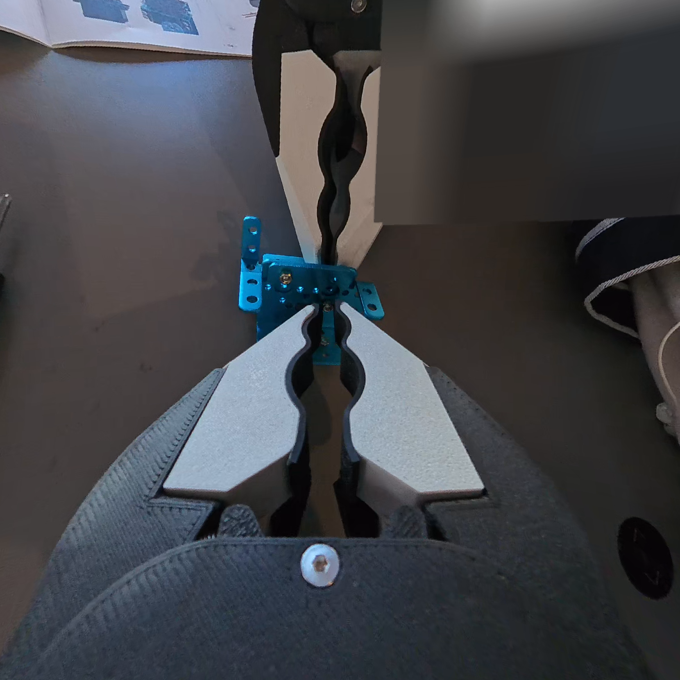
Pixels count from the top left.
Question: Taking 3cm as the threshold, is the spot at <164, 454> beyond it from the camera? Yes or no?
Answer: yes

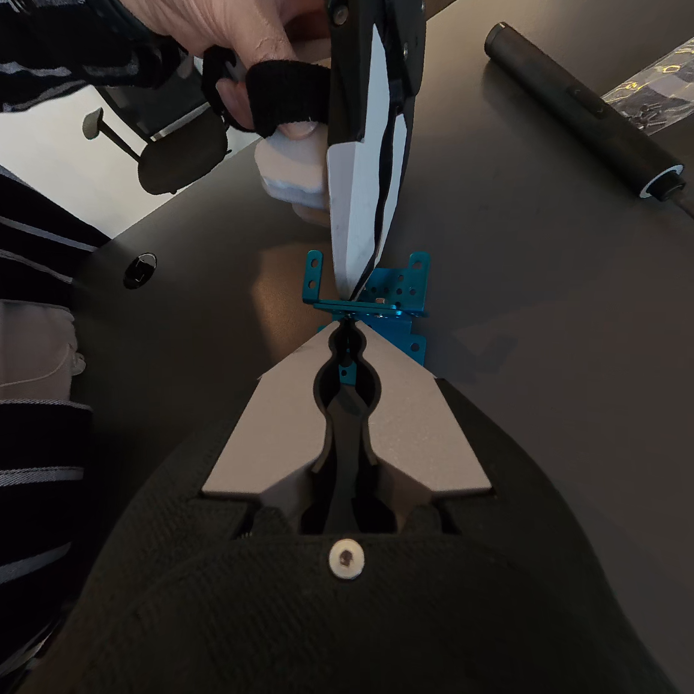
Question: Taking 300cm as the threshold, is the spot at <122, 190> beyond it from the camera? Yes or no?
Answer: no

